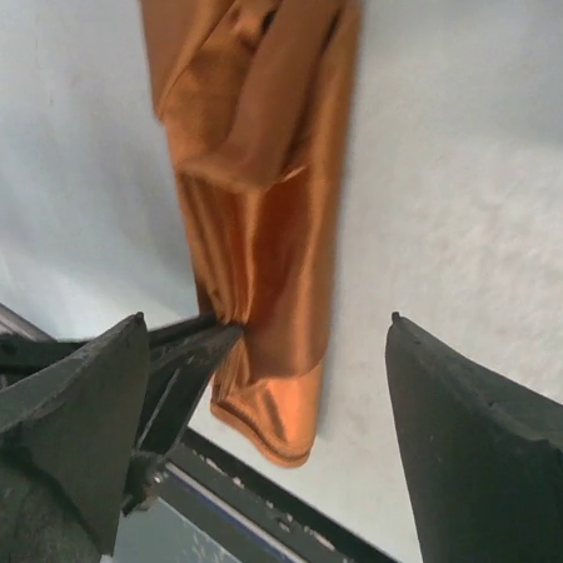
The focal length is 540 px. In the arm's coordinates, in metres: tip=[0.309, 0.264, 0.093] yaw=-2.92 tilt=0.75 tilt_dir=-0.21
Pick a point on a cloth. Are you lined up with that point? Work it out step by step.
Cloth: at (250, 25)
Going straight down, the gripper lands at: (406, 214)
Gap right in the picture ≈ -0.054 m
Gap up in the picture ≈ 0.062 m
Picture right, in the arm's axes = (cos(yaw), sin(yaw)) = (cos(-2.92), sin(-2.92)) = (-0.976, -0.220)
Picture up, in the arm's axes = (-sin(yaw), cos(yaw)) = (0.220, -0.976)
Move = gap right · picture right + gap up · picture up = -0.054 · (-0.976, -0.220) + 0.062 · (0.220, -0.976) = (0.066, -0.049) m
New position = tip + move = (0.309, 0.264) + (0.066, -0.049) = (0.375, 0.215) m
Length of the move = √(0.066² + (-0.049)²) = 0.082 m
Lined up (within 0.02 m)? 0.082 ≥ 0.02, so no
